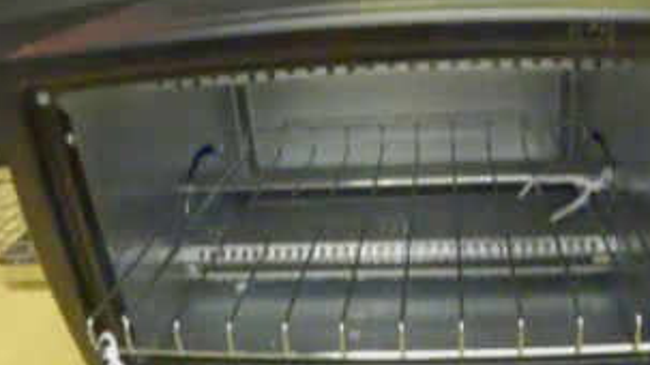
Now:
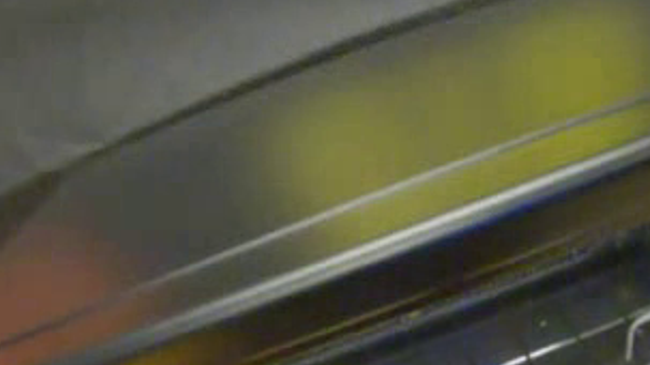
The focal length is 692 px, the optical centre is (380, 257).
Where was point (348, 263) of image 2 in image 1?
[317, 29]
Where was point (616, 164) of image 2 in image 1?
[466, 20]
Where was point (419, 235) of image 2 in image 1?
[355, 25]
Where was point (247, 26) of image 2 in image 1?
out of view
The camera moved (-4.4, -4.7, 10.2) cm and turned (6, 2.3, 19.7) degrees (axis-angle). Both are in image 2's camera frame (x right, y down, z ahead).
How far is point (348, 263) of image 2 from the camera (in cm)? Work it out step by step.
Match in image 1: (317, 29)
Lens distortion: too large to triangulate
Depth by eye ≈ 10.2 cm
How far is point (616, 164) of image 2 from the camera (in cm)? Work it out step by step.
Match in image 1: (466, 20)
Lens distortion: too large to triangulate
Depth by eye ≈ 10.2 cm
